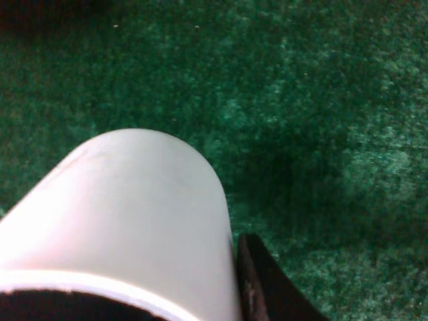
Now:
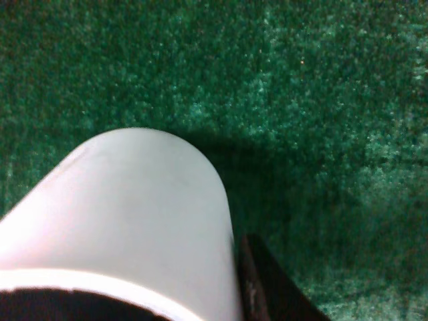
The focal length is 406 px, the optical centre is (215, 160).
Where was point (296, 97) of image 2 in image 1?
[300, 98]
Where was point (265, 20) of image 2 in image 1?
[282, 45]
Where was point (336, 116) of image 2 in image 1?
[327, 112]
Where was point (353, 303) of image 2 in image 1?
[335, 251]
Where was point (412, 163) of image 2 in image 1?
[379, 147]
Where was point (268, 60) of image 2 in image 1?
[283, 71]
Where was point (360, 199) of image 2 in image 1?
[342, 172]
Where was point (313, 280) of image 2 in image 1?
[307, 232]
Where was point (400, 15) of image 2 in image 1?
[373, 45]
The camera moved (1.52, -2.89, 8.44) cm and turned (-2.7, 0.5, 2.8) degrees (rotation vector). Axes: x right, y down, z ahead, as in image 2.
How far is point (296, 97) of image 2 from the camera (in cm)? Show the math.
Same point in image 1: (300, 98)
Lens distortion: small
With the camera's turn undone = (300, 98) rotated by (2.7, -0.5, -2.8) degrees = (293, 74)
Disparity in y = 74 - 97 = -23 px
Pixels from centre = 74 - 160 = -86 px
Depth = (focal length * move down - pixels from centre * move ahead) / disparity = (406 * (-2.89) - (-86) * 8.44) / (-23) = (-1173.34 - (-725.84)) / (-23) = -447.5 / (-23) = 19.5 cm
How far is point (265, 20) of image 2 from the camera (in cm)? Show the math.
Same point in image 1: (282, 45)
Lens distortion: small
With the camera's turn undone = (282, 45) rotated by (2.7, -0.5, -2.8) degrees = (273, 21)
Disparity in x = 273 - 265 = 8 px, too small to triangulate
Depth by eye ≈ 17.6 cm
